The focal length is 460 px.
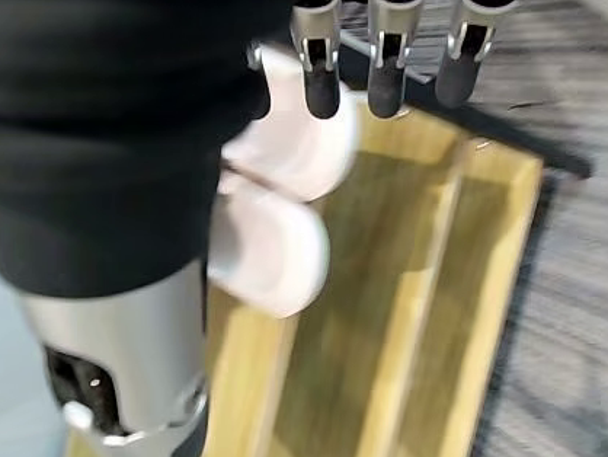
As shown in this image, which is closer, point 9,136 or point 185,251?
point 9,136

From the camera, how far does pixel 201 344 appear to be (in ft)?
0.29

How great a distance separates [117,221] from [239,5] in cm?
3.0

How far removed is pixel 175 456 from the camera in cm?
10.1

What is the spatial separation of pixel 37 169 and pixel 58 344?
3.2cm

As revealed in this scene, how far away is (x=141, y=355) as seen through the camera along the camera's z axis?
74 millimetres

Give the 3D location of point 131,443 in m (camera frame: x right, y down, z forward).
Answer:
(-0.034, 0.042, 0.092)

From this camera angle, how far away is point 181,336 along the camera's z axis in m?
0.08

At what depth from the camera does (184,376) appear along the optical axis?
8.6cm

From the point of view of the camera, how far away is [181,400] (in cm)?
9.1

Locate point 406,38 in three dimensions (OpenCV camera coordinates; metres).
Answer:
(0.031, -0.057, 0.136)

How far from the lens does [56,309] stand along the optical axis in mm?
64

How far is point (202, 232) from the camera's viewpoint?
7.0 cm

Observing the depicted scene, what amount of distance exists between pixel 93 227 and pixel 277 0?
0.118 ft

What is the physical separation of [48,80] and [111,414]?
6.3 cm

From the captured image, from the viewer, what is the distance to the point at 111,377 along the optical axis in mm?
76

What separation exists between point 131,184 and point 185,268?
1.9 centimetres

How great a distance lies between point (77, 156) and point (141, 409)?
5.5 cm

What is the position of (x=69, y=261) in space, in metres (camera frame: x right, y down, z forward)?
(-0.030, 0.004, 0.059)
